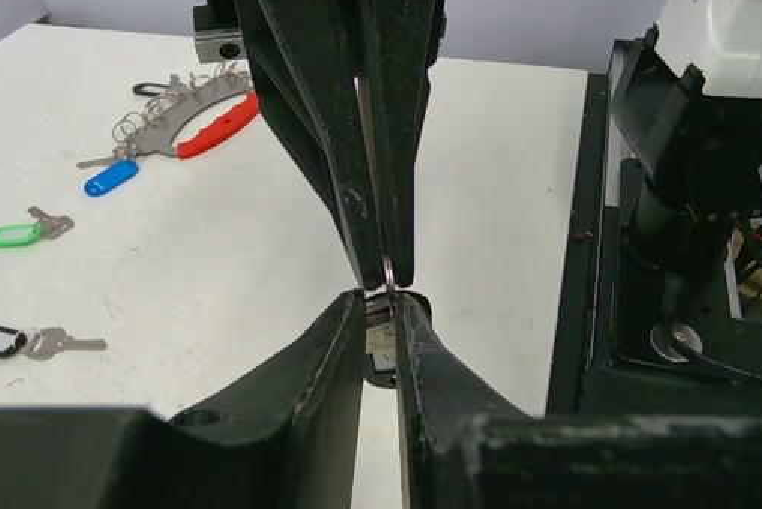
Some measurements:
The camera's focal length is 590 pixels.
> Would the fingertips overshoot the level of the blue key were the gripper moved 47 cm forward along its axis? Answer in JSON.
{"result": true}
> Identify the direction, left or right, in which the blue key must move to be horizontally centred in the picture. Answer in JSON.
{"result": "right"}
